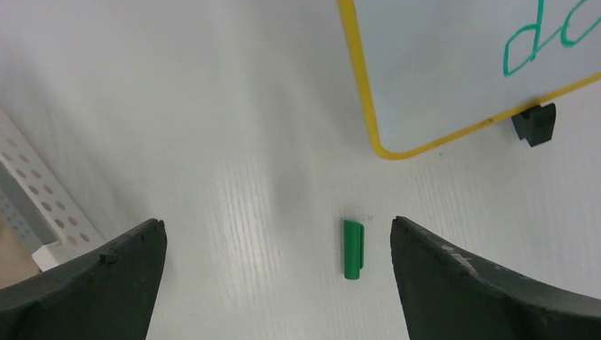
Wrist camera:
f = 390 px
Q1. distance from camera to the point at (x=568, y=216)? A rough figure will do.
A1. ~273 millimeters.

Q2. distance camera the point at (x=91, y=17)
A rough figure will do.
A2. ~291 millimeters.

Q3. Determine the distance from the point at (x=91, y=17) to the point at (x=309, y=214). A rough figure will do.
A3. ~225 millimeters.

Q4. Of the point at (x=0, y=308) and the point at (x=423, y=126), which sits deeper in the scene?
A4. The point at (x=423, y=126).

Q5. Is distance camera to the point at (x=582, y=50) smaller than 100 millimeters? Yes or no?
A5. No.

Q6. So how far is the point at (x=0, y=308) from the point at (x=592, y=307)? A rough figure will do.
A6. ~105 millimeters.

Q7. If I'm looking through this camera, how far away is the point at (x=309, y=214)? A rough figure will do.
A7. ~282 millimeters.

